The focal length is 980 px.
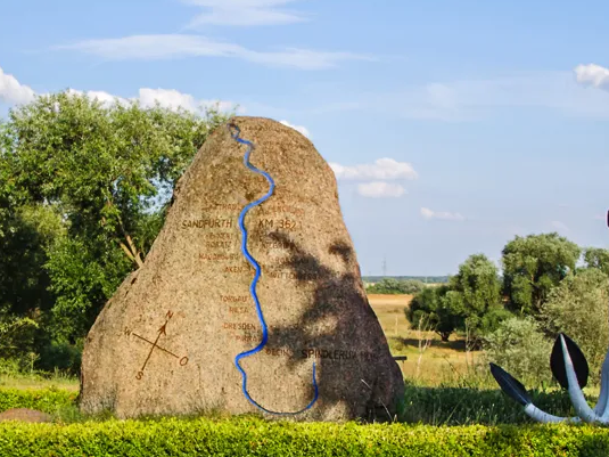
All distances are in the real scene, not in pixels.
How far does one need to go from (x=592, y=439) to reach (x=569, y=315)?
20204mm

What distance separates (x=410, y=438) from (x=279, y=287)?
2.50m

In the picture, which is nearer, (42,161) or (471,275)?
(42,161)

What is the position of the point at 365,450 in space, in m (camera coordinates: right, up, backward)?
(0.56, -2.02, -8.93)

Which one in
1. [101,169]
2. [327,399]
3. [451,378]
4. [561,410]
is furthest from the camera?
[101,169]

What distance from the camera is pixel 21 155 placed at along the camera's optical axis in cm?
2415

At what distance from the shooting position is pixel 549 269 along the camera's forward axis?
145 ft

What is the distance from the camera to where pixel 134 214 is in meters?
24.0

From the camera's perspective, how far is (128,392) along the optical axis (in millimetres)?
10792

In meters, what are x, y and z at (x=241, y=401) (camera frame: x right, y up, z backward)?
(-0.68, -1.87, -10.54)

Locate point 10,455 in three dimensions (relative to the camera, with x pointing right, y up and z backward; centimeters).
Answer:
(-272, -209, -897)

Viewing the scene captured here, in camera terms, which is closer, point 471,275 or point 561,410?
point 561,410

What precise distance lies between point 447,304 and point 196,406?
37935mm

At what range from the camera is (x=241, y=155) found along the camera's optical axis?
11.6 metres

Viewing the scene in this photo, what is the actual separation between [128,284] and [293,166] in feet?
7.92

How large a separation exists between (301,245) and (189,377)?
6.32 feet

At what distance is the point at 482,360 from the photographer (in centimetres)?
2380

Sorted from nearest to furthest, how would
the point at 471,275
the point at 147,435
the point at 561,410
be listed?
the point at 147,435 < the point at 561,410 < the point at 471,275

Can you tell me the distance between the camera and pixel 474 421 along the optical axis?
12140 millimetres

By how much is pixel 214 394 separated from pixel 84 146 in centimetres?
1403

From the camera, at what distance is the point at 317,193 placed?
11.7 meters

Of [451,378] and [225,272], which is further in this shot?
[451,378]

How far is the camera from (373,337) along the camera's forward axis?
10975 mm
